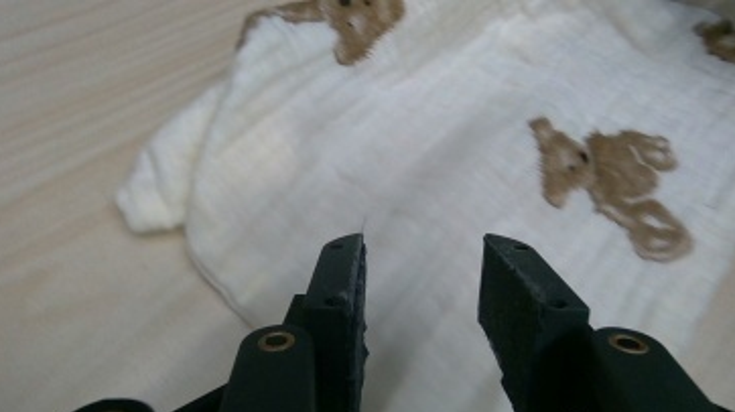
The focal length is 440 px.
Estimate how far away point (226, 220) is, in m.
0.157
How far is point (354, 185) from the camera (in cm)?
17.1
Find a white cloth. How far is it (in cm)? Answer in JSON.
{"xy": [321, 151], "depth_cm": 17.7}
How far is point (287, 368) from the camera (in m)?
0.064
